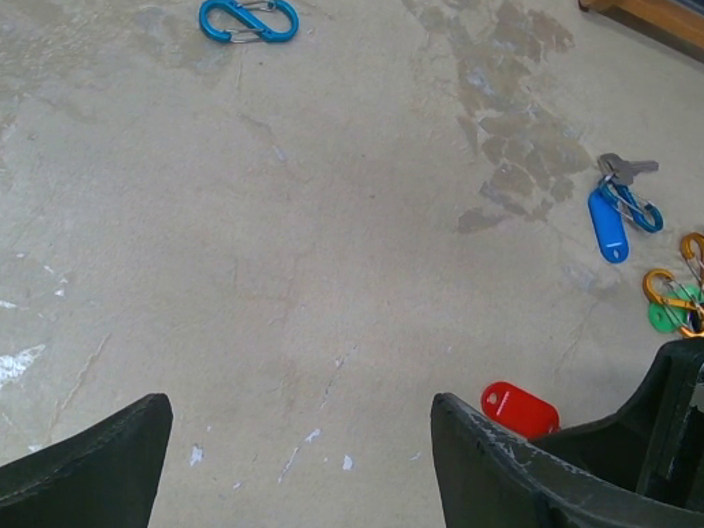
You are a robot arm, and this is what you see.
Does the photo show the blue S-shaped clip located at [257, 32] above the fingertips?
Yes.
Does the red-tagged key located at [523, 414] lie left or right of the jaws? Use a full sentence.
Relative to the gripper, the red-tagged key located at [523, 414] is on the right.
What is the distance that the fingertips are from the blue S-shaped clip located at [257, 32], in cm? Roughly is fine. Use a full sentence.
The blue S-shaped clip located at [257, 32] lies roughly 21 cm from the fingertips.
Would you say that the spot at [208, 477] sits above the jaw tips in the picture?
No.
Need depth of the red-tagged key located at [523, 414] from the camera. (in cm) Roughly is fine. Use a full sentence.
The red-tagged key located at [523, 414] appears at a camera distance of 29 cm.
